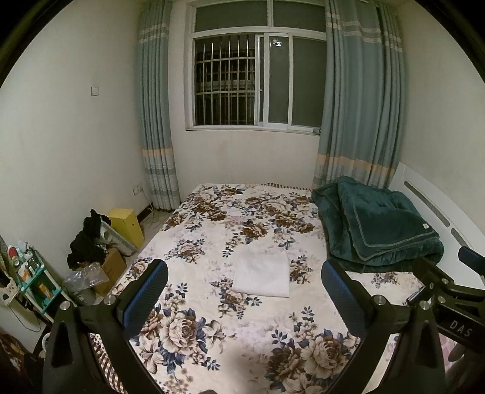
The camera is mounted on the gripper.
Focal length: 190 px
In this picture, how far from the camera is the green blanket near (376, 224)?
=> 73.3 cm
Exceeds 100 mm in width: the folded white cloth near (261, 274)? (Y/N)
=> Y
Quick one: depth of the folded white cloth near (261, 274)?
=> 82.0 cm
